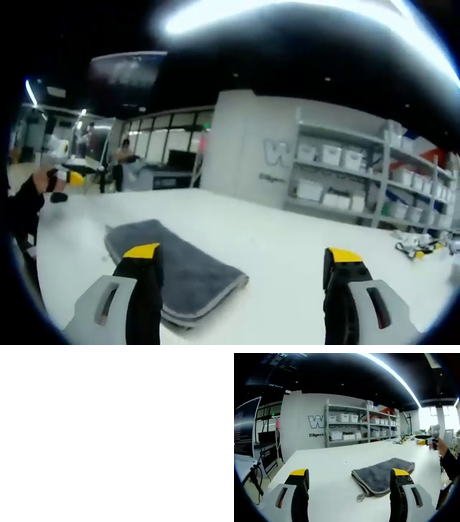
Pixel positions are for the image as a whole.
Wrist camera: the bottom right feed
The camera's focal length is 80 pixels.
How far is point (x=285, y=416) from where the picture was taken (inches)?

72.2

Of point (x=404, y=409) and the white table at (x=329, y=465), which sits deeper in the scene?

point (x=404, y=409)

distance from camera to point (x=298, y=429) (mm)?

2171

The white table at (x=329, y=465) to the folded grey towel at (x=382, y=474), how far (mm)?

333

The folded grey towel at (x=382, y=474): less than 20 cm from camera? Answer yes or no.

No.

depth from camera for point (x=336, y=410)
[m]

2.691

